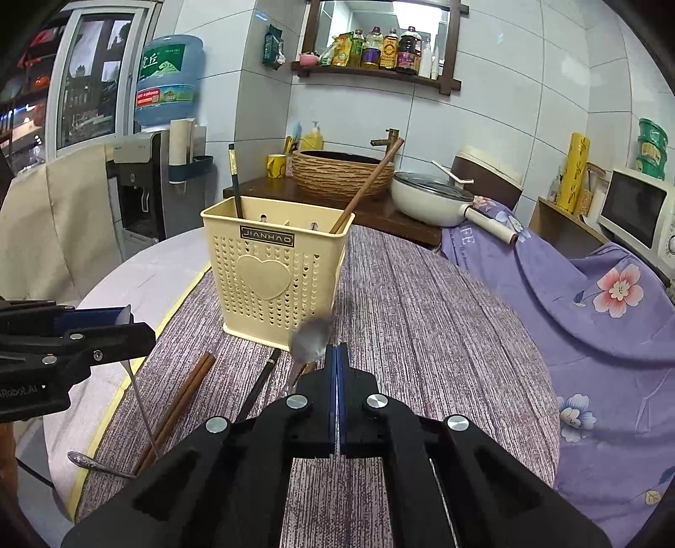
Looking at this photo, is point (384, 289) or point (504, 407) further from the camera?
point (384, 289)

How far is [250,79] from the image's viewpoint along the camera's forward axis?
73.3cm

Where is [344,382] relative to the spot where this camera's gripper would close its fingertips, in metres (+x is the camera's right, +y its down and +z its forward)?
(0.002, 0.000, -0.037)

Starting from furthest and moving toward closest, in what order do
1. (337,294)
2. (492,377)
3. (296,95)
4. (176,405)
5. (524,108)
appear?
(296,95), (524,108), (337,294), (492,377), (176,405)

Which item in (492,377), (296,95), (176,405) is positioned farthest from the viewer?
(296,95)

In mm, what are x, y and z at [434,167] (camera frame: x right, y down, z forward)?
(438, -527, 1028)

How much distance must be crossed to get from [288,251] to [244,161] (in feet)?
3.008

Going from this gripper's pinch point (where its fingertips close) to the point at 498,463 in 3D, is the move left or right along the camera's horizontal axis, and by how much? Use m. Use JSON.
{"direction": "right", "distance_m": 0.039}

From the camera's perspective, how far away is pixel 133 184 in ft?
2.368

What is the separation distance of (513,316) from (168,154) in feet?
3.606

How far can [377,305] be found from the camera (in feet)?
1.281

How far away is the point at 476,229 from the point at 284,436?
0.789 meters

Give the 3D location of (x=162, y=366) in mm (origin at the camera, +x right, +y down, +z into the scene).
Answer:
(-202, 94, 239)

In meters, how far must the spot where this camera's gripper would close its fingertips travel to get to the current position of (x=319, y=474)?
0.136

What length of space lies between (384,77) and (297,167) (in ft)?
2.008

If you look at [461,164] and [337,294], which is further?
[461,164]

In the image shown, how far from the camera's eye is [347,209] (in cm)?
25.6

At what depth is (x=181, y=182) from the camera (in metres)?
0.739

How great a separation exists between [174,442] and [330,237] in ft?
0.774

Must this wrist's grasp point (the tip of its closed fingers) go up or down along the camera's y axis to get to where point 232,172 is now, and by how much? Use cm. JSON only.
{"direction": "up", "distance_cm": 16.5}

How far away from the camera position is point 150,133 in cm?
59.6

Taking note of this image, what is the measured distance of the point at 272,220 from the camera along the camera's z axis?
28.1cm

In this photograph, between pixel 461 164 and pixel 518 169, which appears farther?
pixel 518 169

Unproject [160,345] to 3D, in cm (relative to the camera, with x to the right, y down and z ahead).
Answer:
(-21.9, 7.6, 26.1)

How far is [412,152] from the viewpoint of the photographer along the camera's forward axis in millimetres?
1023

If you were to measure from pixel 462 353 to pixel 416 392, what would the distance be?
0.106 metres

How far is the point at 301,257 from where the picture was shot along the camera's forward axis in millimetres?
222
